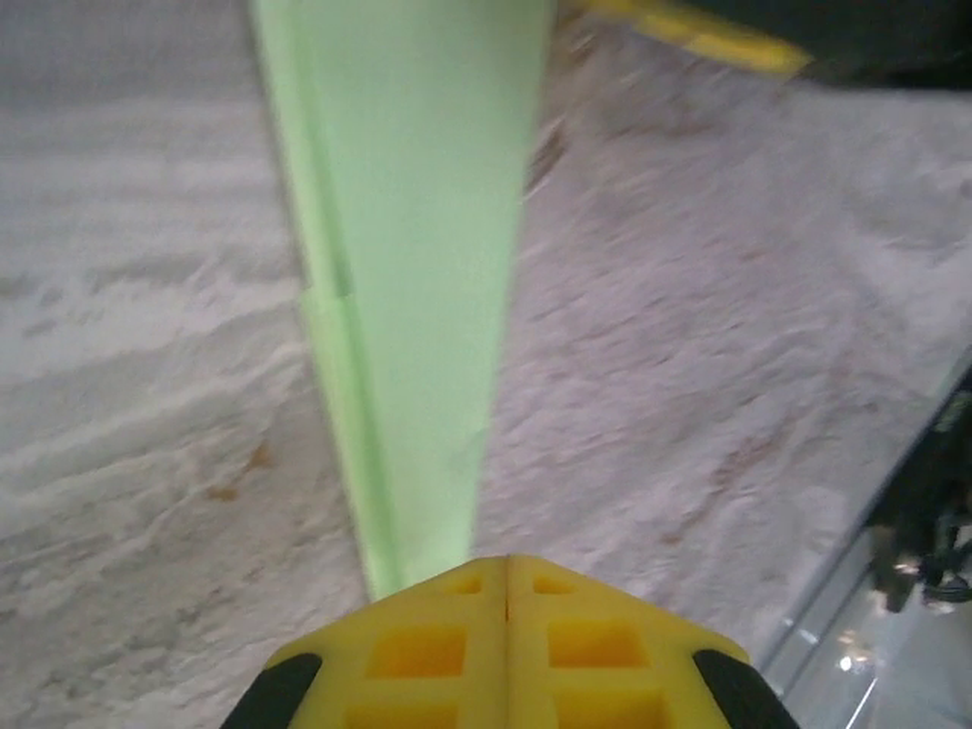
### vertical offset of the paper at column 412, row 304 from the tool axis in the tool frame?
Up: 3.4 cm.

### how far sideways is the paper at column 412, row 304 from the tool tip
Left: 1.7 cm.

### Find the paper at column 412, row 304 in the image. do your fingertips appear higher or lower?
Lower.

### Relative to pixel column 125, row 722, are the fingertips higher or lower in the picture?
Higher.

